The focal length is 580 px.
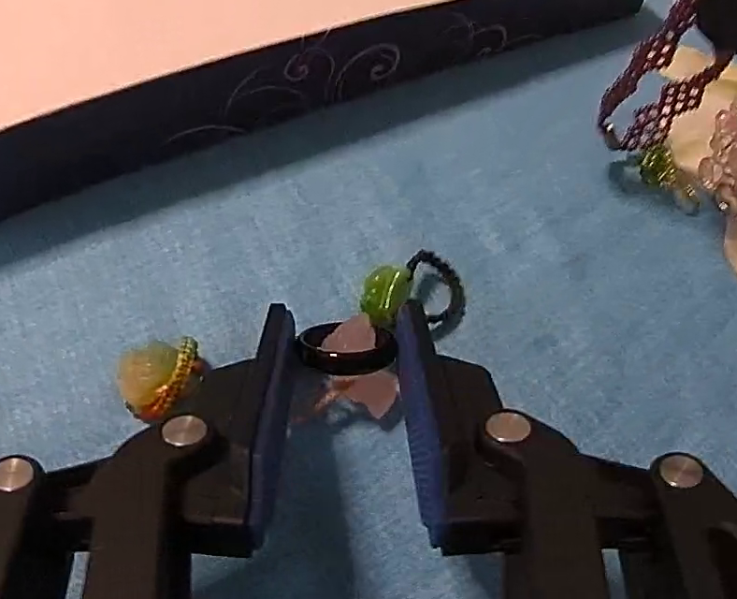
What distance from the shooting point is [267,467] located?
84mm

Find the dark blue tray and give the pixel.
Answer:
(297, 93)

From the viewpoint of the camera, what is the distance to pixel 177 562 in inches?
2.57

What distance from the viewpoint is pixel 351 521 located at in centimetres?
11.9

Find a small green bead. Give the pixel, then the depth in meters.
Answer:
(655, 166), 0.172 meters

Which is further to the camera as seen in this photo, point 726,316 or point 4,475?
point 726,316

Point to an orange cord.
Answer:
[158, 369]

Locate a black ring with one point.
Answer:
[345,360]

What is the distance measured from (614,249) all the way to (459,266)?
0.050 metres

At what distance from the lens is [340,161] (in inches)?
6.59

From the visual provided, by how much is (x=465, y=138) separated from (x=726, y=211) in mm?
99

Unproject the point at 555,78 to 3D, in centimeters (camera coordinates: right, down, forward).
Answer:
(7.1, -8.0, 19.7)

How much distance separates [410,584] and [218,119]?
133mm

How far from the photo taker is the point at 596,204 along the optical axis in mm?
169

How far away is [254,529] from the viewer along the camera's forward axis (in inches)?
2.92

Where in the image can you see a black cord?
(383, 287)

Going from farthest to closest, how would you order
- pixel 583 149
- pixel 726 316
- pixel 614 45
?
pixel 614 45
pixel 583 149
pixel 726 316

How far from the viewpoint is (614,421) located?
13.5 cm

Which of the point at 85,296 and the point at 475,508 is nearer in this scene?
the point at 475,508

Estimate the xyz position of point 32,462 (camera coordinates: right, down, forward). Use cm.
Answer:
(-4.7, 2.6, 7.1)

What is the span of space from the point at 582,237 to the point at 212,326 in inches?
4.20

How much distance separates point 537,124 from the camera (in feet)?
0.601
